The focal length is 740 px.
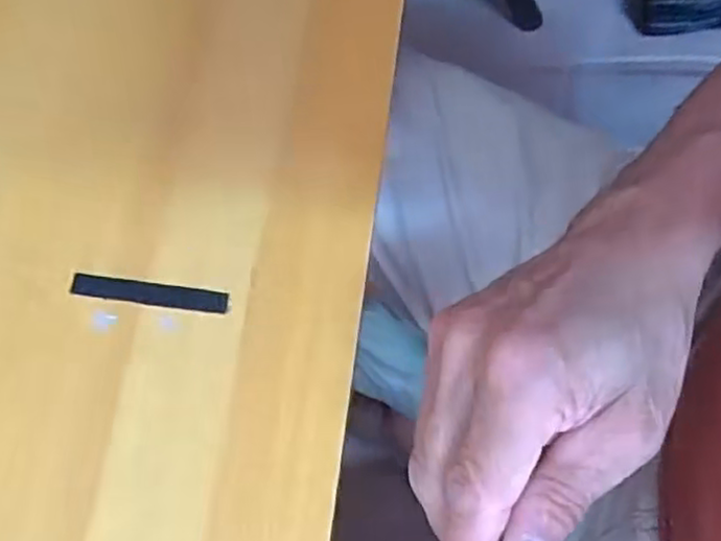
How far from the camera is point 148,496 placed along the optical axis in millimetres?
307

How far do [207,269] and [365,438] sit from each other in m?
0.395

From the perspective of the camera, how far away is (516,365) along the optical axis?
8.51 inches

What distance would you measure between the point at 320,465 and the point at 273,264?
9.3cm

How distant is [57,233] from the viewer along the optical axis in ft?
1.175

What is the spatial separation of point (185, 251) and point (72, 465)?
0.106 metres

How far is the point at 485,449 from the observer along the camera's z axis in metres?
0.219

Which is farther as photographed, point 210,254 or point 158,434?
point 210,254

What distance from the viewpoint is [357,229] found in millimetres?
348

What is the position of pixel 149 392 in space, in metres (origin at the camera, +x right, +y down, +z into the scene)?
(-0.090, 0.053, 0.323)

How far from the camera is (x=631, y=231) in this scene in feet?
0.847

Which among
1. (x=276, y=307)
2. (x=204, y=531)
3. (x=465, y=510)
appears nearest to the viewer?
(x=465, y=510)

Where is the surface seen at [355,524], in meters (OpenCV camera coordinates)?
(-0.003, 0.238, 0.681)

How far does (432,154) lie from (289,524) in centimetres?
21.7

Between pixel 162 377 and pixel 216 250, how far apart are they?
6.4 cm

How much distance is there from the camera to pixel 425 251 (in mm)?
432

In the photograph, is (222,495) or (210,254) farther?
(210,254)

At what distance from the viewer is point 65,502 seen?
307 millimetres

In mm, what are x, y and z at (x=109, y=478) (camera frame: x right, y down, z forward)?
(-103, 87, 310)

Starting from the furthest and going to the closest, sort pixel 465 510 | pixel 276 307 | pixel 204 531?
pixel 276 307 → pixel 204 531 → pixel 465 510

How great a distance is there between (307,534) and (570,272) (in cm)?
15.2

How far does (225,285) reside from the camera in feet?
1.119
